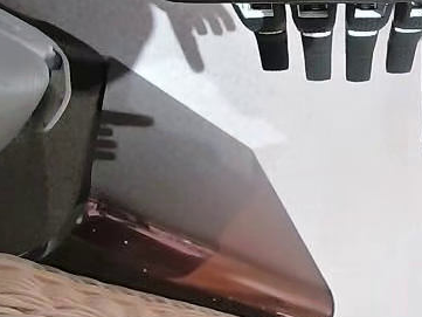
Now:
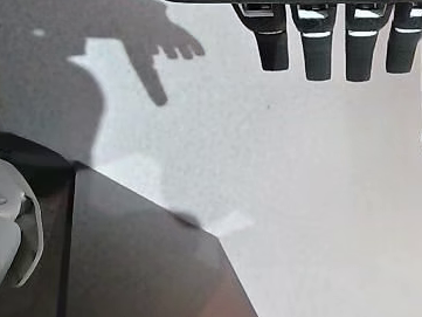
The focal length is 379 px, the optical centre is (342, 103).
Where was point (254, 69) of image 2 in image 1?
out of view
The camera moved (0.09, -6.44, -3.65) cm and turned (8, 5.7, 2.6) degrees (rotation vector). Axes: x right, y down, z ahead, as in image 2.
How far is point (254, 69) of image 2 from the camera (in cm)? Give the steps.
Same point in image 1: out of view, so can't triangulate
Depth ≈ 73.5 cm
